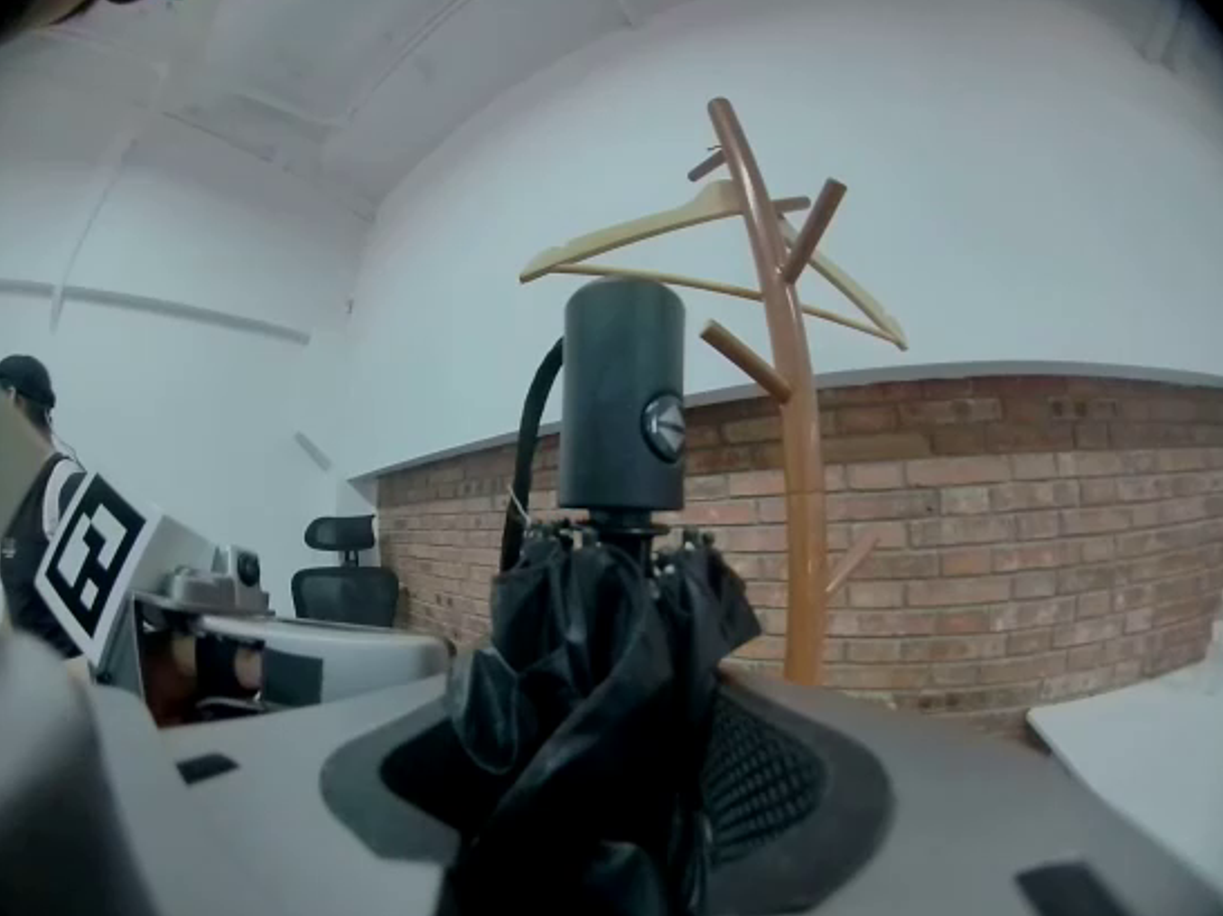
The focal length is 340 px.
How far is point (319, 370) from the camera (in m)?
1.352
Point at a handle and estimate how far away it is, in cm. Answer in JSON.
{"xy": [621, 417], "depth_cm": 9.3}
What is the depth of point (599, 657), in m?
0.077
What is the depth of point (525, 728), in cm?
7.4
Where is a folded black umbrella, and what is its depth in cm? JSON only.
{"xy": [599, 670], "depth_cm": 7.6}
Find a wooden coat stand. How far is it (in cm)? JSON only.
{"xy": [803, 471], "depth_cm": 24.6}
